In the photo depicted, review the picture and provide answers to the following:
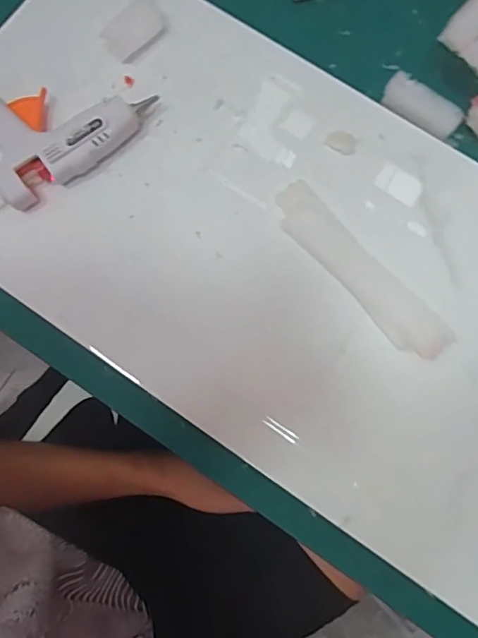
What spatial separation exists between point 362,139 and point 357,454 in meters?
0.248

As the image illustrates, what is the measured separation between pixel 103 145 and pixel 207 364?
0.619 ft

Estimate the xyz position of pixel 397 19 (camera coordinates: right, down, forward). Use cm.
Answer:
(14.0, -26.3, 45.1)

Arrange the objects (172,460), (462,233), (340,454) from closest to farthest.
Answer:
(340,454) < (462,233) < (172,460)

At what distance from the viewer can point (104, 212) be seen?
1.337 feet

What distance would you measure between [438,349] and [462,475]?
3.52 inches

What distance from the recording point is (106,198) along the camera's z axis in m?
0.410

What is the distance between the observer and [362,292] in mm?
390

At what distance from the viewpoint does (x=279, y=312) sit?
39.3cm

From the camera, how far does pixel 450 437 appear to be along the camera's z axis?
1.205 feet

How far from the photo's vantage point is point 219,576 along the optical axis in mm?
506

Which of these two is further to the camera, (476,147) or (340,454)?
(476,147)

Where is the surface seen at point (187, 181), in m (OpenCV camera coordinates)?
(-0.041, -0.110, 0.410)

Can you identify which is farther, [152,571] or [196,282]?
[152,571]

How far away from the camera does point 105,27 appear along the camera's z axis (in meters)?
0.423

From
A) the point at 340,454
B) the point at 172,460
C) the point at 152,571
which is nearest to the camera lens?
the point at 340,454

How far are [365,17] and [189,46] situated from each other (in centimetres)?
16.0

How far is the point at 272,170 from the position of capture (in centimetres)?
41.3

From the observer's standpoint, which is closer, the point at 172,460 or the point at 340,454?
the point at 340,454

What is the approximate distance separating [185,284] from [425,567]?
26.4cm

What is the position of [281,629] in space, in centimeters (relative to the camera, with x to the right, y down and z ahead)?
(4.1, 29.4, 48.7)

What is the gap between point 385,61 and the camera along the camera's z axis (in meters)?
0.445

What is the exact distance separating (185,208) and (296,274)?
103 mm
